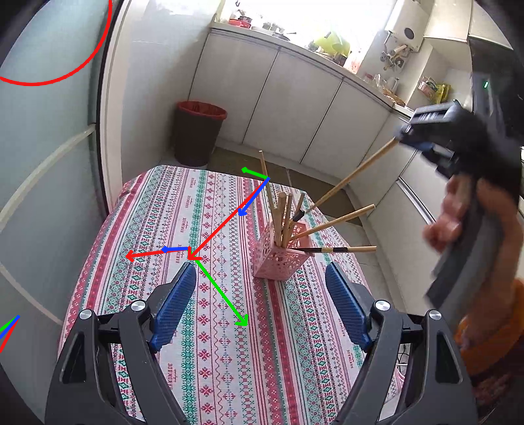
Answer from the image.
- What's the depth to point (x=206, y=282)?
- 31.8 cm
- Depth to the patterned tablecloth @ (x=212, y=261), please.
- 35.4 cm
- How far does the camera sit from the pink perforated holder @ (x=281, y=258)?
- 32.2 cm
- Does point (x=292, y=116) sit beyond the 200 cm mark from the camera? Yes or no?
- no
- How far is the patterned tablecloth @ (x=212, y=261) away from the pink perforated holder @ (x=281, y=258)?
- 12.6 cm
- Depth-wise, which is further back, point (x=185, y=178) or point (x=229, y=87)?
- point (x=229, y=87)
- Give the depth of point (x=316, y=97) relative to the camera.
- 99.8 cm
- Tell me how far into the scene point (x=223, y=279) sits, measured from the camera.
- 33.6 cm
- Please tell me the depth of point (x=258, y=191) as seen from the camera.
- 54.6 cm
